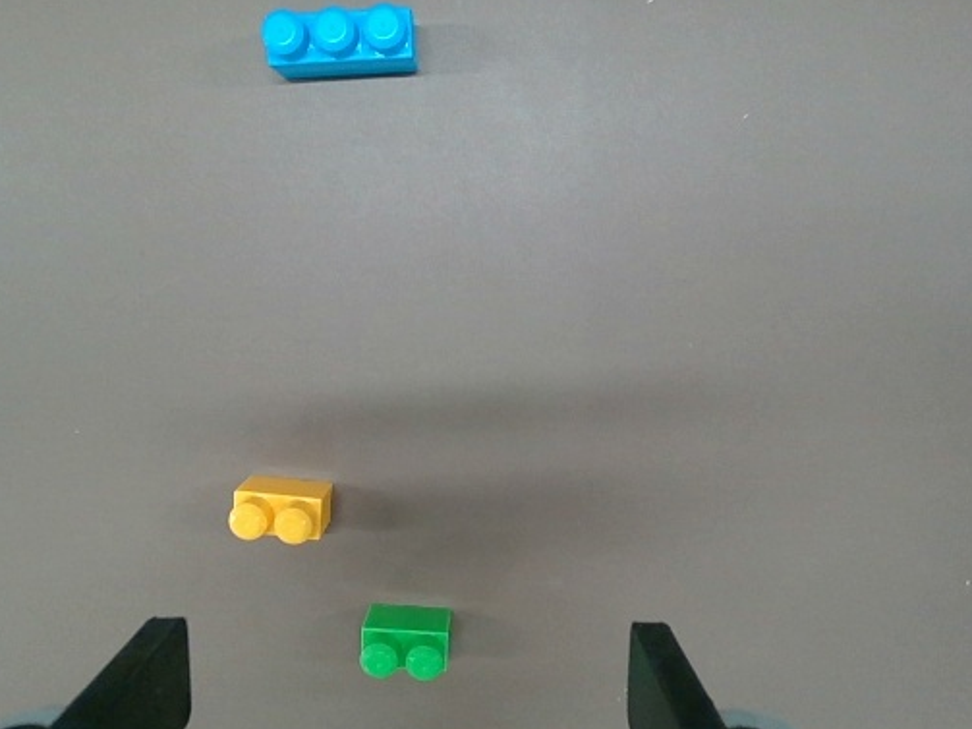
Picture a shutter sliding down over the image from the top. Which gets covered first: the blue three-stud brick at (331,43) or the yellow block at (285,507)?

The blue three-stud brick

To centre the blue three-stud brick at (331,43) in the next shot, should the wrist yaw left or right?

Left

After a vertical cut through the gripper's center, which piece, left or right, should I keep to get rid of the blue three-stud brick at (331,43)?

Right

